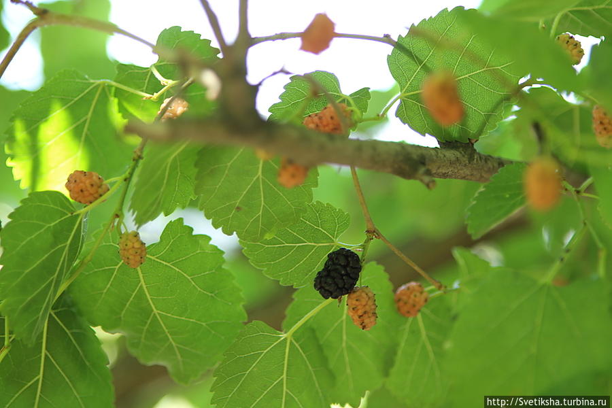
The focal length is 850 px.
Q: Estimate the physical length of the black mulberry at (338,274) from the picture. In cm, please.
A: Approximately 2.2cm
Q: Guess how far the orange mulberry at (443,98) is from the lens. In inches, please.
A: Approximately 10.3in
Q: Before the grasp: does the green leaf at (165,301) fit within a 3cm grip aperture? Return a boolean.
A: False
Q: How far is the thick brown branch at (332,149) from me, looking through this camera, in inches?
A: Approximately 10.3in
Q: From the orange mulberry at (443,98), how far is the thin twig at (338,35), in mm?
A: Approximately 61mm
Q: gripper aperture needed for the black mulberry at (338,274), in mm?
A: Approximately 15mm
